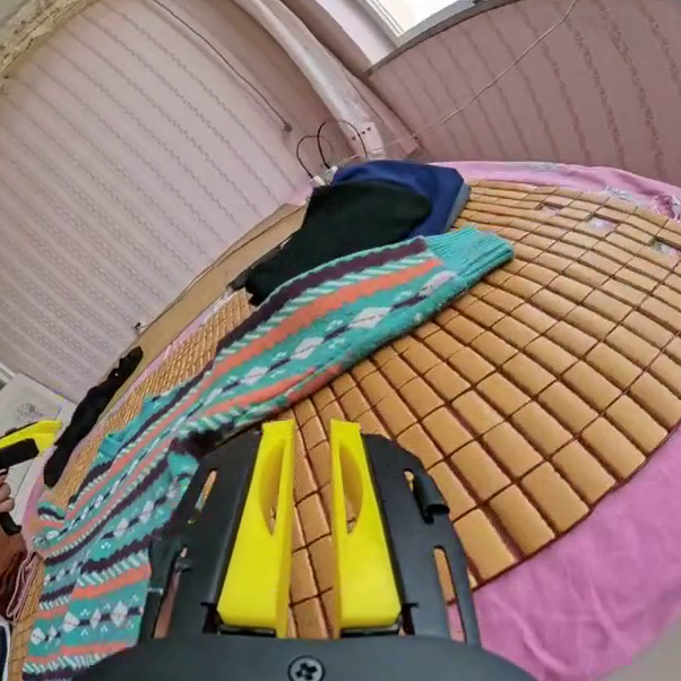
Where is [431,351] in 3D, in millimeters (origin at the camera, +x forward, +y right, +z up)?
(278, 80, -7)

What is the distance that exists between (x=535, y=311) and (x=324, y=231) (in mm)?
320

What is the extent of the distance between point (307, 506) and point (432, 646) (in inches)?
8.01

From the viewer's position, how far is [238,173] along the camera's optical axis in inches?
63.91

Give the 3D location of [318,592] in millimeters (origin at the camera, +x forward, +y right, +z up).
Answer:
(162, -11, -161)

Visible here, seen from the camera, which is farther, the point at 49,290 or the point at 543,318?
the point at 49,290

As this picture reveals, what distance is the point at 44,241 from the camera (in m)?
1.320

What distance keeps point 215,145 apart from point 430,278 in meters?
1.735

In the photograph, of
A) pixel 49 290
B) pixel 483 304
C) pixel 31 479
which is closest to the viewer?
pixel 483 304

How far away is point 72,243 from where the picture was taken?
4.601ft

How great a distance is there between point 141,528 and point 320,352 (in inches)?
12.06

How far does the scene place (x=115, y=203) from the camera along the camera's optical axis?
1.431 meters

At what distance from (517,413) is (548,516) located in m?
0.071

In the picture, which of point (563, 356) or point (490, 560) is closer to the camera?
point (490, 560)

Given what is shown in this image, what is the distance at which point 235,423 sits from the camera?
327 millimetres

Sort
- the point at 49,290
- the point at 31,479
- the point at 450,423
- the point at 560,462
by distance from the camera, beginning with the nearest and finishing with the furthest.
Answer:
the point at 560,462
the point at 450,423
the point at 31,479
the point at 49,290

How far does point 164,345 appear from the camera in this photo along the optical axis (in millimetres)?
1002

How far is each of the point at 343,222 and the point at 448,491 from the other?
396mm

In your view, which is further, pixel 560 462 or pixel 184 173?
pixel 184 173

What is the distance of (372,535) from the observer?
0.066m

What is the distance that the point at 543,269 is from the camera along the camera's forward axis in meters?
0.276

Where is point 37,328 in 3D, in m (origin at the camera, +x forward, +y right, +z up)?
(1.446, -1.860, 0.209)

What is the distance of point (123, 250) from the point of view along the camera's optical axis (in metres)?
1.538
